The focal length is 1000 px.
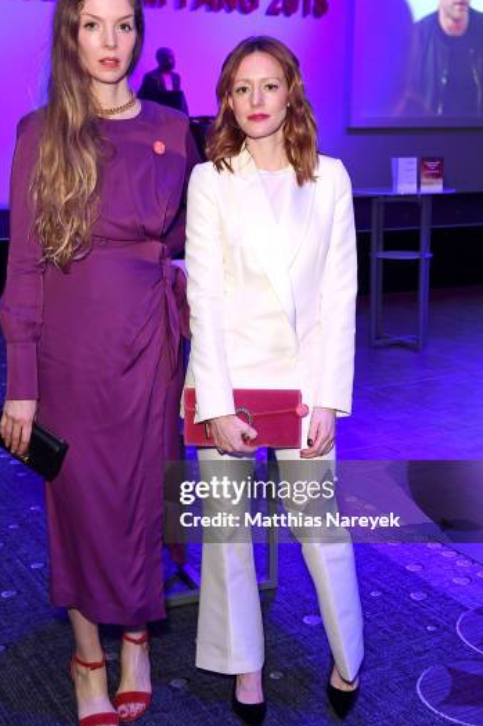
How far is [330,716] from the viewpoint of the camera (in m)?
2.23

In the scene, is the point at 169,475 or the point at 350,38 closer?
the point at 169,475

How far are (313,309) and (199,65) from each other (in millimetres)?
7453

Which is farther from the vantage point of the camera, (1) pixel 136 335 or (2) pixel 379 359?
(2) pixel 379 359

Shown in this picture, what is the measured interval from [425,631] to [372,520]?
2.62ft

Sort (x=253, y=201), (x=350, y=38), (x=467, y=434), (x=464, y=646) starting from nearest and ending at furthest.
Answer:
(x=253, y=201) → (x=464, y=646) → (x=467, y=434) → (x=350, y=38)

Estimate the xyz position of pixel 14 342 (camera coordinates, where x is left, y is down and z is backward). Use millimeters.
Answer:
(461, -41, -2029)

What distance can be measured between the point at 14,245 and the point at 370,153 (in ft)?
27.8

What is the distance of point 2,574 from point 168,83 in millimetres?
6191

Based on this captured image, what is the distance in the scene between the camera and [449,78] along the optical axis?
33.8 feet

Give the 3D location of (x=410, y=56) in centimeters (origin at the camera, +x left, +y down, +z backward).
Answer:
(-168, -305, -999)

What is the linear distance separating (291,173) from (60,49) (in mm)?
522

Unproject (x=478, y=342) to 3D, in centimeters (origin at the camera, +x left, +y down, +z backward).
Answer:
(-151, -13, -639)

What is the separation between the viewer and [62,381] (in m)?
2.08

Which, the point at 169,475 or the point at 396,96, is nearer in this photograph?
the point at 169,475

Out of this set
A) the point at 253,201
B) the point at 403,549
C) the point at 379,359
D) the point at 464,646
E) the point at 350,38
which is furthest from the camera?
the point at 350,38

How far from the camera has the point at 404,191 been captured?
605 cm

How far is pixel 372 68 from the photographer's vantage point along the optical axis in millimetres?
9830

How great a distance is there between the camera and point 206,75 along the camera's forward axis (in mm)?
9130

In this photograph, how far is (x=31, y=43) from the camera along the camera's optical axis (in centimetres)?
829

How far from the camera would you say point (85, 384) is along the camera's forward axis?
2072 millimetres

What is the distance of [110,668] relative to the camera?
2457 mm

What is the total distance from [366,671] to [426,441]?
2010 millimetres
